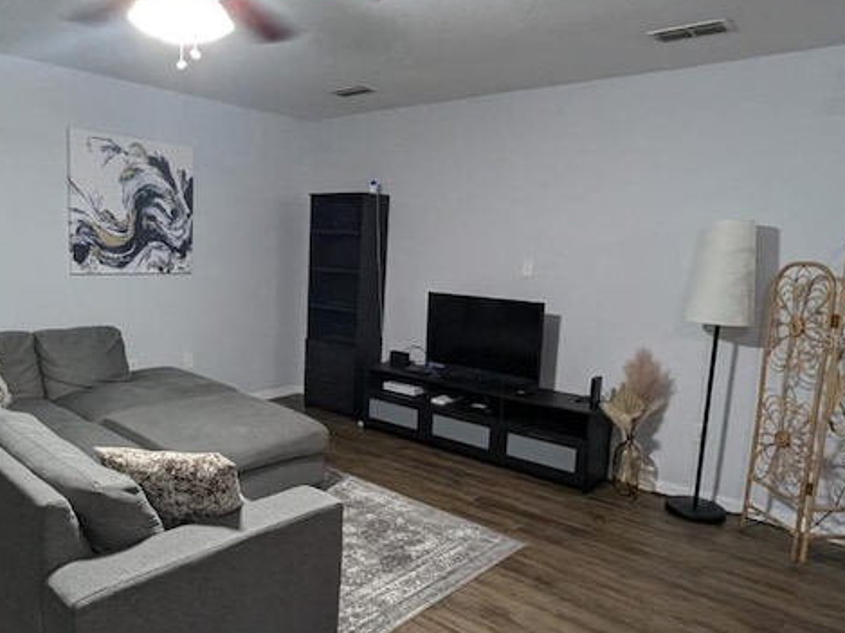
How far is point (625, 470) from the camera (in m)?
3.980
